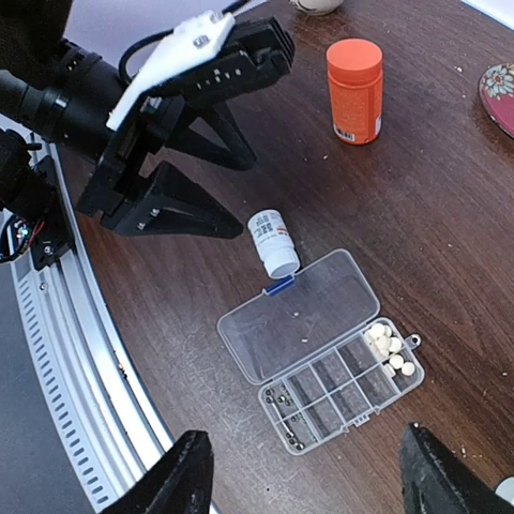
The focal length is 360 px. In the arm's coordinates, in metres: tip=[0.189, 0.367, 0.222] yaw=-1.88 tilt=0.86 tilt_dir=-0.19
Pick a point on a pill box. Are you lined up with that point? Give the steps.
Pill box: pixel (321, 353)
Where the gripper would land if it went straight down: (339, 425)
Gap right in the image ≈ -0.013 m
Gap up in the image ≈ 0.062 m
Image right, in the arm's axes = (cos(yaw), sin(yaw)) = (cos(-1.88), sin(-1.88)) = (-0.304, -0.953)
Image up, in the arm's axes = (-sin(yaw), cos(yaw)) = (0.953, -0.304)
Move = gap right * image right + gap up * image up = -0.013 * (-0.304, -0.953) + 0.062 * (0.953, -0.304) = (0.063, -0.006) m
Target = tip + move = (0.189, 0.367) + (0.063, -0.006) = (0.252, 0.361) m
Length of the move = sqrt(0.063^2 + (-0.006)^2) = 0.063 m
Lined up (within 0.02 m)? 0.063 >= 0.02, so no
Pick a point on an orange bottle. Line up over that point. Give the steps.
Orange bottle: pixel (354, 91)
Where the gripper would land if it went straight down: (339, 425)
Gap right in the image ≈ 0.034 m
Gap up in the image ≈ 0.279 m
Image right, in the arm's axes = (cos(yaw), sin(yaw)) = (cos(-1.88), sin(-1.88)) = (-0.304, -0.953)
Image up, in the arm's axes = (-sin(yaw), cos(yaw)) = (0.953, -0.304)
Move = gap right * image right + gap up * image up = 0.034 * (-0.304, -0.953) + 0.279 * (0.953, -0.304) = (0.256, -0.117) m
Target = tip + move = (0.189, 0.367) + (0.256, -0.117) = (0.445, 0.250) m
Length of the move = sqrt(0.256^2 + (-0.117)^2) = 0.281 m
Lined up before moving (within 0.02 m)? 0.281 >= 0.02, so no
